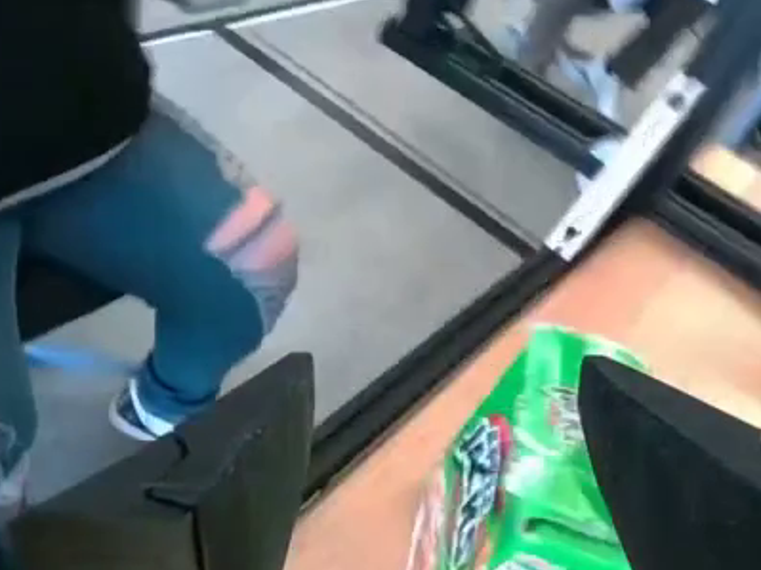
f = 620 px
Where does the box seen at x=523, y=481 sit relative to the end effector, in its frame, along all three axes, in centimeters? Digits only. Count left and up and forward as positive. (-2.3, -5.0, +3.6)
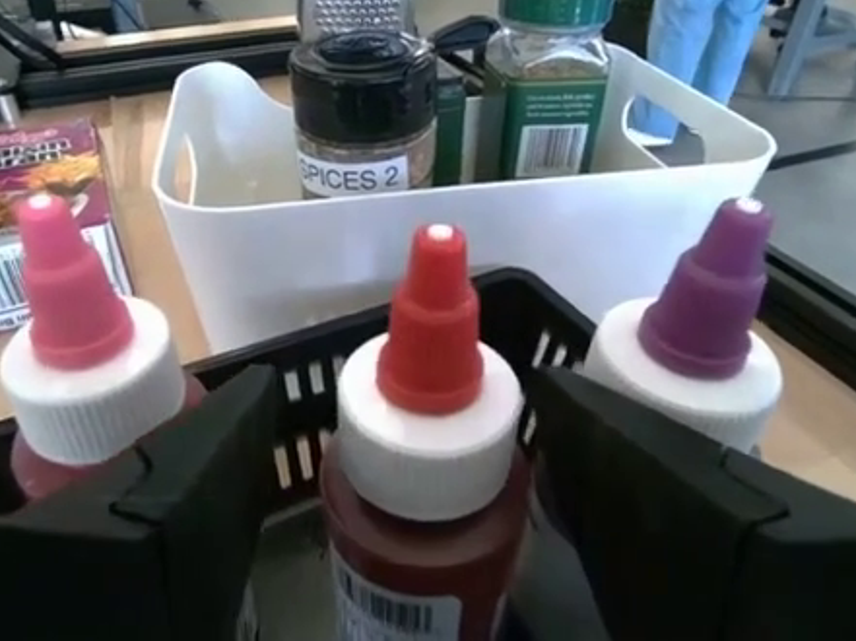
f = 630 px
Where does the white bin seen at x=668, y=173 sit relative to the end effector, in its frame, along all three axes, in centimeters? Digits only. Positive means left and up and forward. (-8.1, +2.2, +8.8)
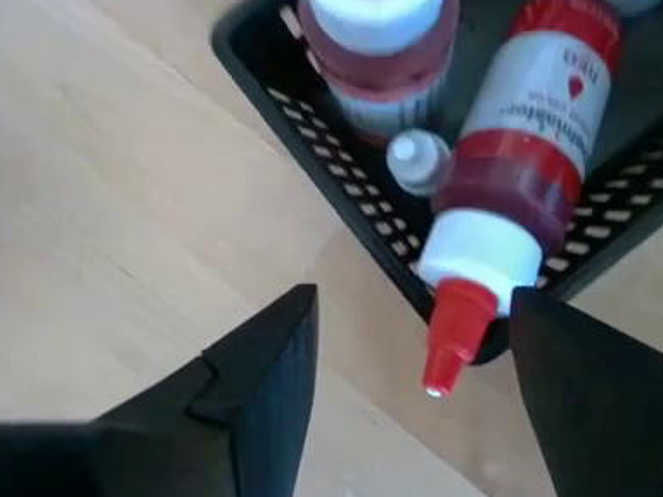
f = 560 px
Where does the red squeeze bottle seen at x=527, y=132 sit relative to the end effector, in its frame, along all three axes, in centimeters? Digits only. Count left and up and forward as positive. (-2.9, +2.5, +4.3)
